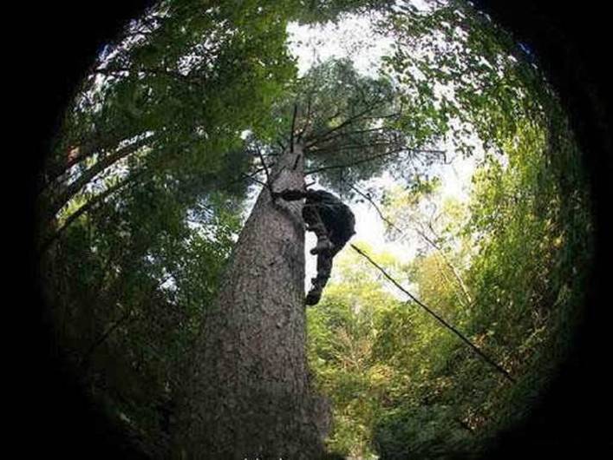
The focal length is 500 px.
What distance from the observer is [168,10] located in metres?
4.15

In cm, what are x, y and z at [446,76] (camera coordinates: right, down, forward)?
(151, -164, 534)

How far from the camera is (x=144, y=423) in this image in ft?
15.7

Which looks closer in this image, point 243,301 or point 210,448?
point 210,448

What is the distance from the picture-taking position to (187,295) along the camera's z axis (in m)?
7.45

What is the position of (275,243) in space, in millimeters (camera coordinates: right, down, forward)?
(-366, 158, 5853)

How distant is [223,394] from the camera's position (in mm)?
3960

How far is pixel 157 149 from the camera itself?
556 cm

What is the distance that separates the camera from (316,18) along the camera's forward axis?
836cm

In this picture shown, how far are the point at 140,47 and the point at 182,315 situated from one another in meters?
4.32

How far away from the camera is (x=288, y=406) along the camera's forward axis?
4.10 metres

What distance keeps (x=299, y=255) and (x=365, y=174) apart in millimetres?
4695

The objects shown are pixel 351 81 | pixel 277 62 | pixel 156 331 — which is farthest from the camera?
pixel 351 81

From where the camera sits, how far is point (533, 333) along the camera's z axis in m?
4.73

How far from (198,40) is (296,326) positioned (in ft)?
9.68

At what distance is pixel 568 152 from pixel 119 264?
4.97m

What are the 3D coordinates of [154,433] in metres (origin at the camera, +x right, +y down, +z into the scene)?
(-1.41, 1.89, 4.64)

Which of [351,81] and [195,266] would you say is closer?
[195,266]

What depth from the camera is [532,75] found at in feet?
12.0

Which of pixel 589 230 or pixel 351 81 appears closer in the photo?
pixel 589 230

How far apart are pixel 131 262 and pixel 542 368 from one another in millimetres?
4816

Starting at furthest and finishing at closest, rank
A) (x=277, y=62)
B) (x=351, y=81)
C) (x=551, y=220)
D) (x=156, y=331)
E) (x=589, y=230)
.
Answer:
(x=351, y=81) → (x=156, y=331) → (x=277, y=62) → (x=551, y=220) → (x=589, y=230)

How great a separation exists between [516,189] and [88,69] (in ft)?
15.7
